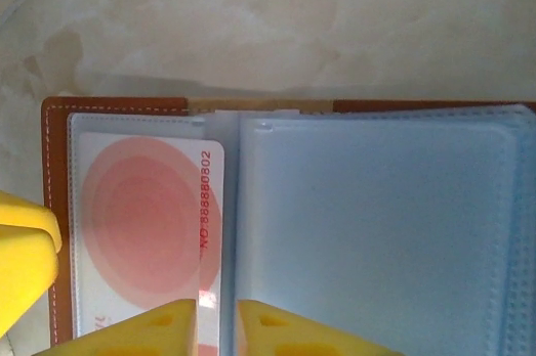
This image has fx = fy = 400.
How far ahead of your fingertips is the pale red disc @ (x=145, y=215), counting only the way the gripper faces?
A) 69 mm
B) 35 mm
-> B
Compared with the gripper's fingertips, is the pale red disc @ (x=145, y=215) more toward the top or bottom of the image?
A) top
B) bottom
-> A
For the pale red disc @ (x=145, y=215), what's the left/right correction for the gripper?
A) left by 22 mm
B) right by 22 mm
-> A
